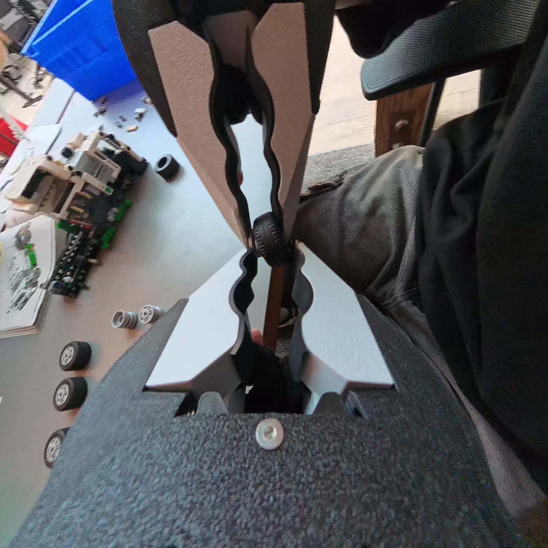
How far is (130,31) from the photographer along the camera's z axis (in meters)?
0.10

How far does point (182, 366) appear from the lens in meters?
0.07

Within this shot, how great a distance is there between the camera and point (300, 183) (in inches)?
4.80

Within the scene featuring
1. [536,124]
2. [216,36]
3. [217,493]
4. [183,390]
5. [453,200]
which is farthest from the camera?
[453,200]

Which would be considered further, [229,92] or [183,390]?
[229,92]

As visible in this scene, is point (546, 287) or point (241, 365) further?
point (546, 287)

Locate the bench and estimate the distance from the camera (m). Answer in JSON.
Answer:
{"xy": [165, 243], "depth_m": 0.264}

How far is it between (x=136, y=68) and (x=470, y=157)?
302 millimetres

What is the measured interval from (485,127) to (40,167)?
483mm

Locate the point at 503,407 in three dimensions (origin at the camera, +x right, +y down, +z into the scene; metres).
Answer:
(0.168, 0.097, 0.168)

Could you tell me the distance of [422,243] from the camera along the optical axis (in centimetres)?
24.8

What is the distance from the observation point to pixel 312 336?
78 mm

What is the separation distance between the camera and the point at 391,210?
0.28 m

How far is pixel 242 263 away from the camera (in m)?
0.12

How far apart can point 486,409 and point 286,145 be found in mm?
270

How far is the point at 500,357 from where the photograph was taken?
16.2 centimetres

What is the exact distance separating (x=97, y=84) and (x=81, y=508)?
67.2cm

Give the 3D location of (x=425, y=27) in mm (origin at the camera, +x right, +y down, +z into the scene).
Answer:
(179, -291, 271)
